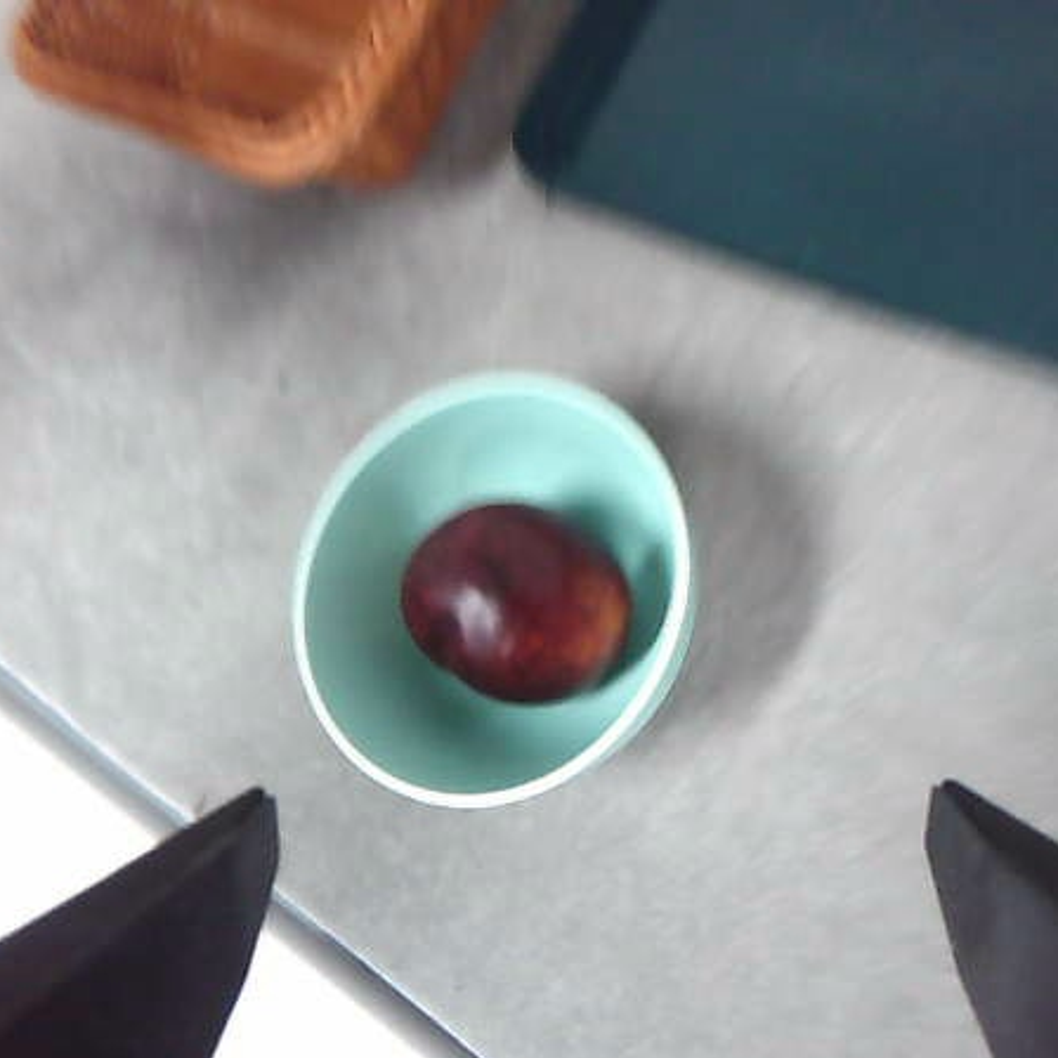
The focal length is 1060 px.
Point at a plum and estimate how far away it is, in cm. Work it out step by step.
Location: (516, 603)
Endpoints: (427, 537), (605, 670)
Size in pixels = sqrt((605 - 427)^2 + (670 - 537)^2) = 222 px
Actual size ≈ 6.3 cm
Depth = focal length * actual size / size in pixels = 1060 * 6.3 / 222 = 30.1 cm
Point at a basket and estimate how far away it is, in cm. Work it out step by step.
Location: (289, 93)
Endpoints: (50, 93), (449, 93)
Size in pixels = 449 - 50 = 399 px
Actual size ≈ 15.2 cm
Depth = focal length * actual size / size in pixels = 1060 * 15.2 / 399 = 40.4 cm
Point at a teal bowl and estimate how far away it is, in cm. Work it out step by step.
Location: (494, 438)
Endpoints: (493, 374), (493, 806)
Size in pixels = 806 - 374 = 432 px
Actual size ≈ 12.5 cm
Depth = focal length * actual size / size in pixels = 1060 * 12.5 / 432 = 30.7 cm
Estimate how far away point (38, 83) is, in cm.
41.1
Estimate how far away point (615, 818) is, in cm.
31.8
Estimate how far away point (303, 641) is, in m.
0.31
